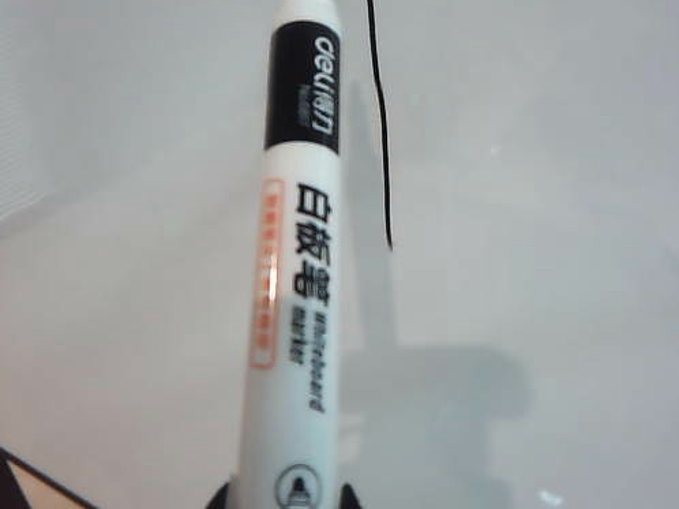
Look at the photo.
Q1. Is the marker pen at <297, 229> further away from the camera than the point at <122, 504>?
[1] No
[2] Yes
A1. 1

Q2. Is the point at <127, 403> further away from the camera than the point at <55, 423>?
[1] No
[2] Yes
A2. 1

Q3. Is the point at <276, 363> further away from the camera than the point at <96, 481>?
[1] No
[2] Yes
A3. 1

